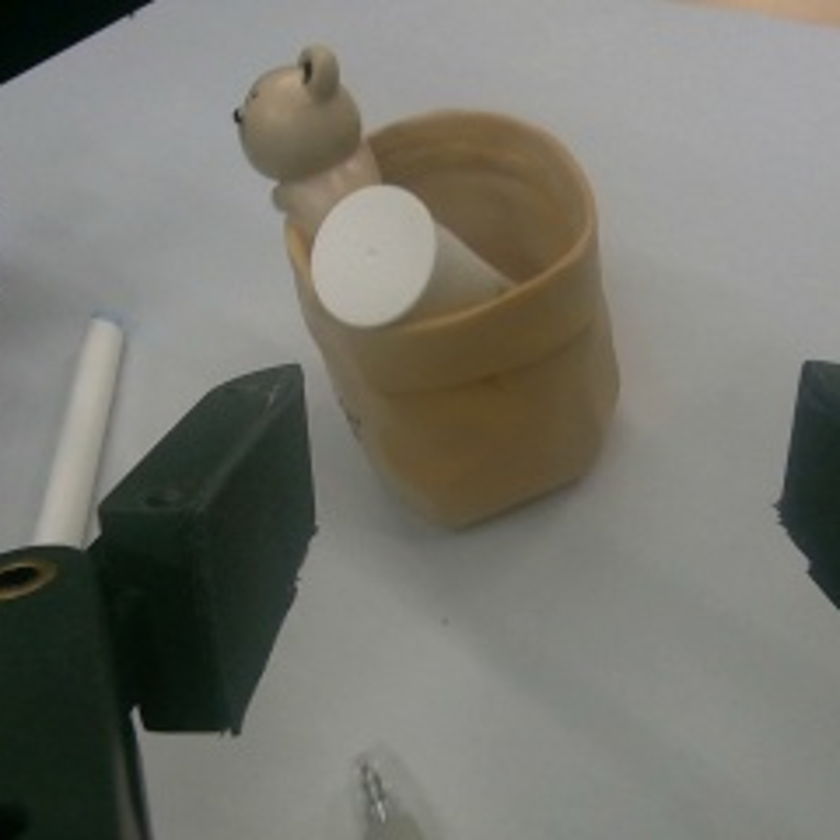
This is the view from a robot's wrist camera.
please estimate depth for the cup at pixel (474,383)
roughly 15.6 cm
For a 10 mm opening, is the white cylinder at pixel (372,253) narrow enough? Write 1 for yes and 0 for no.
0
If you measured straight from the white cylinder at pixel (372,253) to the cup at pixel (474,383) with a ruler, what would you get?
roughly 3.3 cm
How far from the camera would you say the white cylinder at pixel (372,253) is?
roughly 14.2 cm
